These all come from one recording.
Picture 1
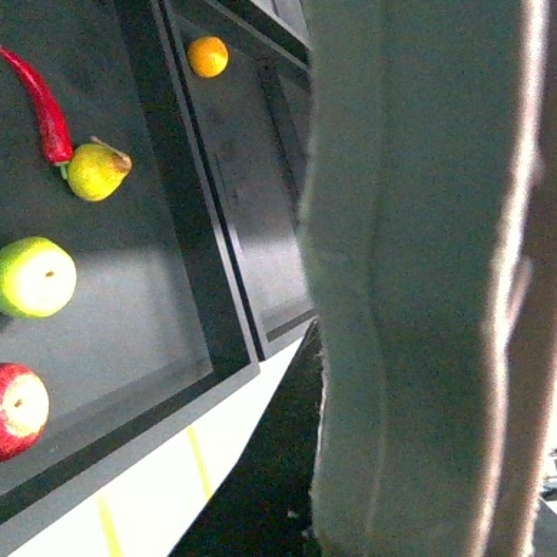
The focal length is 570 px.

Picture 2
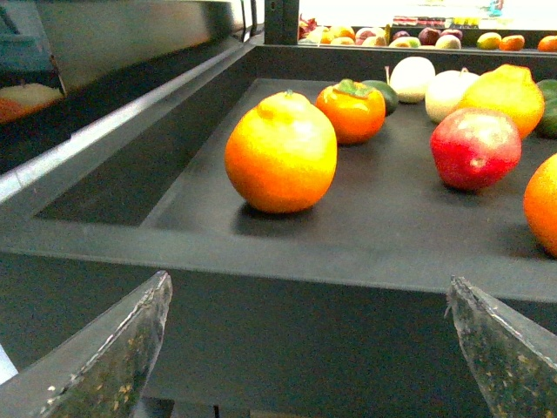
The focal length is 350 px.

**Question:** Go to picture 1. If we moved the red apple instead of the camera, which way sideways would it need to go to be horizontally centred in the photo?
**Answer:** Right

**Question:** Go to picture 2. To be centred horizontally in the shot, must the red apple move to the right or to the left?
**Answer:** Left

